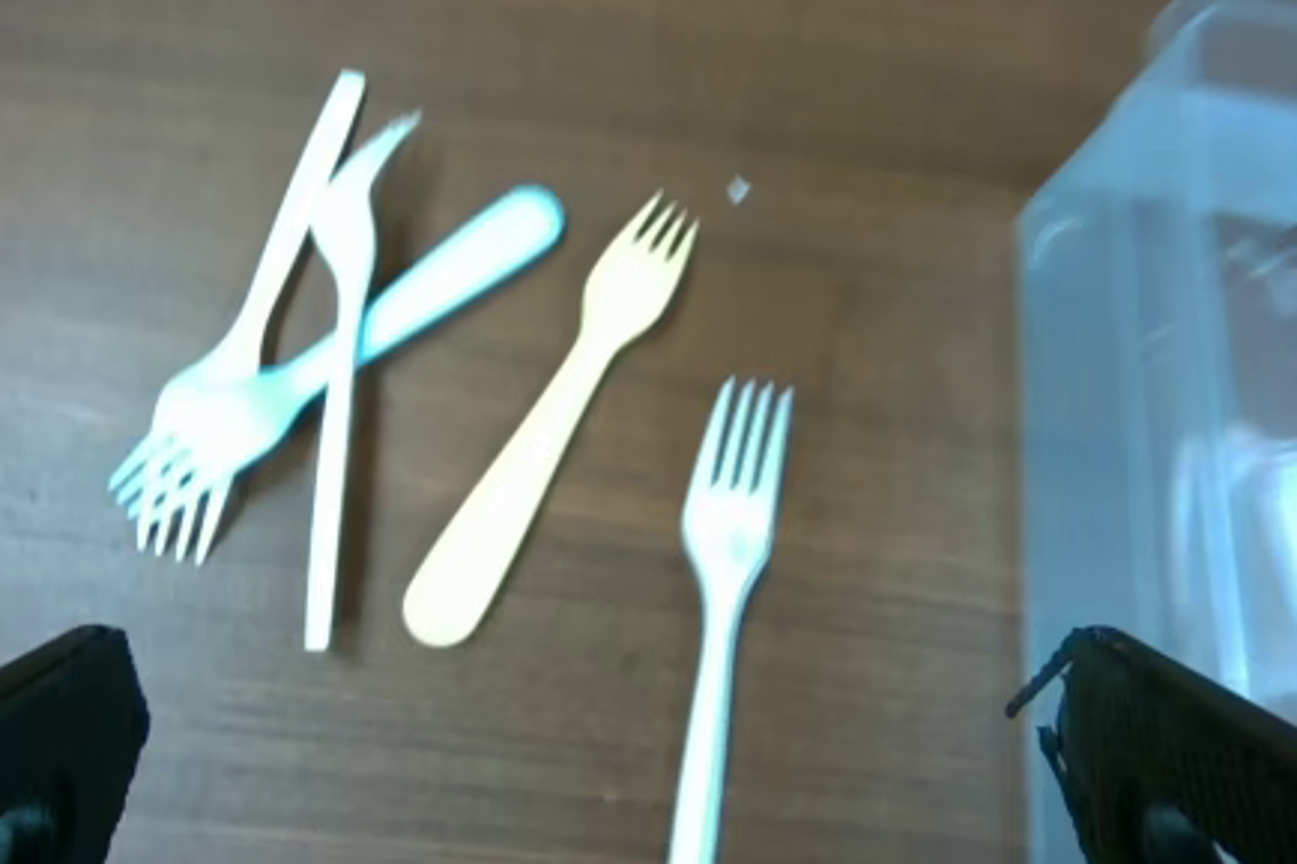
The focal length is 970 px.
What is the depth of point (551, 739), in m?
0.268
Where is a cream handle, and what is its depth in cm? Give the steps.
Pixel: (467, 563)
Edge pixels: (421, 642), (598, 347)
Size in pixels = sqrt((598 - 421)^2 + (642 - 347)^2) = 344 px
True size ≈ 10.2 cm
Distance from the camera = focal length * true size / size in pixels = 970 * 10.2 / 344 = 28.8 cm
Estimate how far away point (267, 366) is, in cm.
29.7
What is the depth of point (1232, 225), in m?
0.347
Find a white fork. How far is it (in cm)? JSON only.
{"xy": [739, 458], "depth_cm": 30.3}
